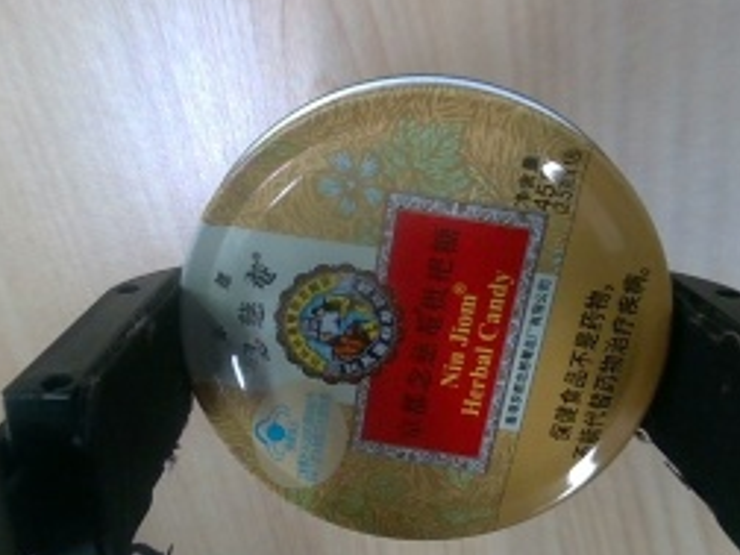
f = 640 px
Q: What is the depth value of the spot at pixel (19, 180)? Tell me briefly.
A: Depth: 0.17 meters.
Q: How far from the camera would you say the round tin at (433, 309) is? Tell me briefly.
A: It's about 0.09 meters away.
